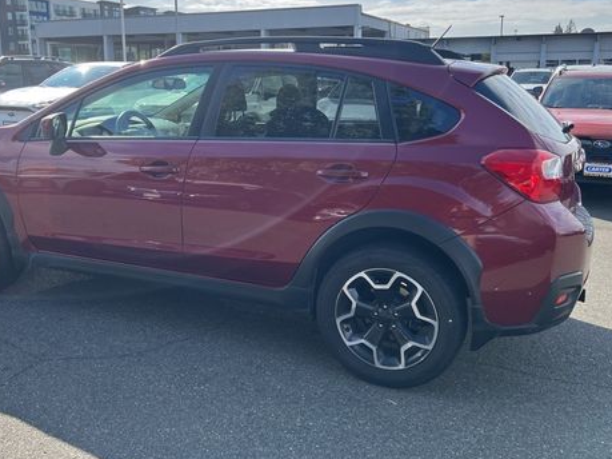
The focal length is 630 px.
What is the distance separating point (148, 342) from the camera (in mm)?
3817

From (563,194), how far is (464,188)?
0.56 metres

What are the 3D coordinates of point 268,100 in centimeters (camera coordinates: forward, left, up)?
(355, 21, 74)

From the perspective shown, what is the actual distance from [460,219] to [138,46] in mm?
60659

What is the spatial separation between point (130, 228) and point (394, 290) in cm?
166

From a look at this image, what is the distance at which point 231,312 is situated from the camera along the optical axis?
4319mm

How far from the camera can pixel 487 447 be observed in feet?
9.58

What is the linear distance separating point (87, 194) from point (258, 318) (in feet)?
4.56

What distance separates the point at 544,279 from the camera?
3145mm

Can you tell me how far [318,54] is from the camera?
3.52 m

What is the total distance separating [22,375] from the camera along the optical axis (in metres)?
3.34

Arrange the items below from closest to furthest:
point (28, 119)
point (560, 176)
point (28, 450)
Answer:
point (28, 450) → point (560, 176) → point (28, 119)

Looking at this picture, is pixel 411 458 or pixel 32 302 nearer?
pixel 411 458

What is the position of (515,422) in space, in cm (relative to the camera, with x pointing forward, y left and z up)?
(314, -100, -92)

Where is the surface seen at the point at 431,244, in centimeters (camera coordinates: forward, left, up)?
(327, -64, -8)

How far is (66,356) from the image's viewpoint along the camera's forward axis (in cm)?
357

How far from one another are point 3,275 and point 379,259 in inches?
107

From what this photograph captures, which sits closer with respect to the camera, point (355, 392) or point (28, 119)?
point (355, 392)

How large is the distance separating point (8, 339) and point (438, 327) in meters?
2.53

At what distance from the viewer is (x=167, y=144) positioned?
12.1 ft

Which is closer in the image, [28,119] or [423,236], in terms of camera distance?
[423,236]

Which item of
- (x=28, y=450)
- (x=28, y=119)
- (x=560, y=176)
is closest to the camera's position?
(x=28, y=450)

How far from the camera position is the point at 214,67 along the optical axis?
12.1 feet
